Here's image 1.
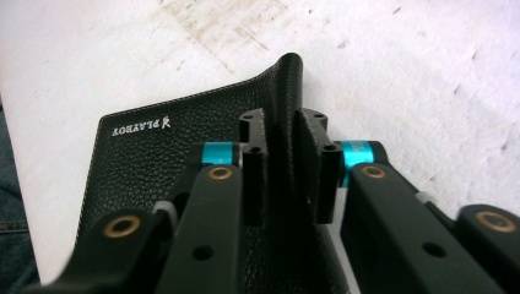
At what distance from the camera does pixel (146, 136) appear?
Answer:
About 0.13 m
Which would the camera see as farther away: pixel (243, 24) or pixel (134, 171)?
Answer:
Pixel (243, 24)
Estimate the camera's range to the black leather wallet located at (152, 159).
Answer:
About 0.12 m
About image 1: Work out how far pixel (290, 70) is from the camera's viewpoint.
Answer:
About 0.11 m
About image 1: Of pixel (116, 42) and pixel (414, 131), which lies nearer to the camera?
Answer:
Pixel (414, 131)
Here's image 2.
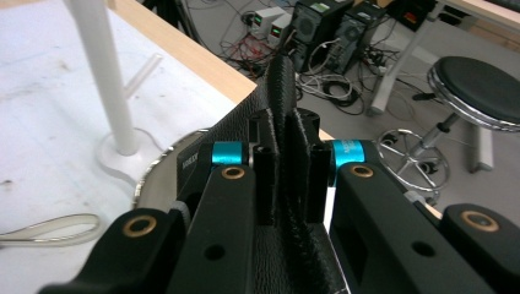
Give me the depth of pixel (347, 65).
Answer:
About 1.56 m
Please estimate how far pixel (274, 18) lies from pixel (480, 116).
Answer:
About 1.19 m
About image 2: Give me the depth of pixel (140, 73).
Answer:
About 0.23 m
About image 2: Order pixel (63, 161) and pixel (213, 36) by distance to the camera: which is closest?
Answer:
Pixel (63, 161)
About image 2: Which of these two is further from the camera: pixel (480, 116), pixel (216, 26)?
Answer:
Pixel (216, 26)
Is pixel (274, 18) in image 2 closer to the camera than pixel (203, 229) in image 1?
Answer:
No
